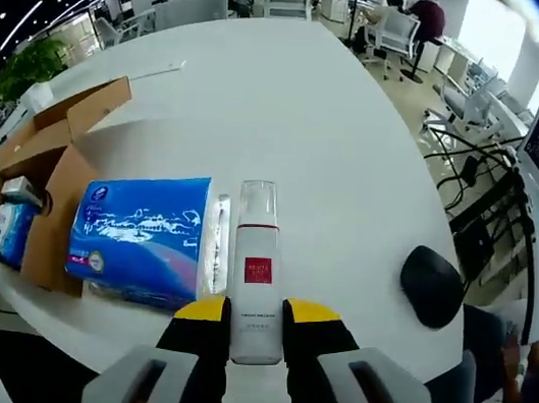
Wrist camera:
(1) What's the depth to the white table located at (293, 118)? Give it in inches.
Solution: 11.5
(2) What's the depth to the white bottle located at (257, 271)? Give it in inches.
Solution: 4.2
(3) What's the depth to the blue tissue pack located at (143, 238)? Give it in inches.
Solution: 5.6
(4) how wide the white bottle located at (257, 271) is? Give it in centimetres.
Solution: 2.4
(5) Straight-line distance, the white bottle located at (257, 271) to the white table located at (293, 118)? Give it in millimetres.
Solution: 254
